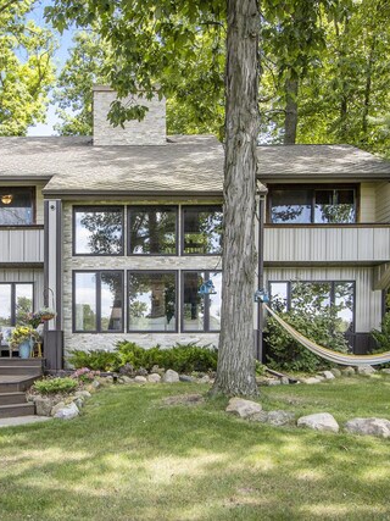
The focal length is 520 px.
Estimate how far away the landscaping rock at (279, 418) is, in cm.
705.1
